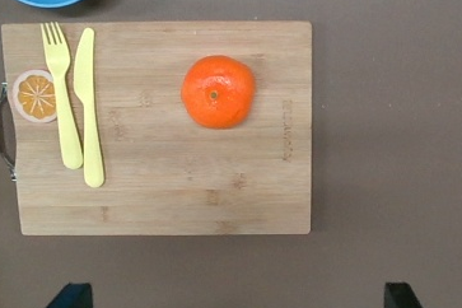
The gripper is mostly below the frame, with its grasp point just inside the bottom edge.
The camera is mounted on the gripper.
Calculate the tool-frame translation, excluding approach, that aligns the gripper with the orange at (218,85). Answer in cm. To center the orange at (218,85) on the tool axis, the gripper moves 4.1 cm to the left and 5.5 cm up.
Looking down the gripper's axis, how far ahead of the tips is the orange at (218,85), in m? Approx. 0.320 m.
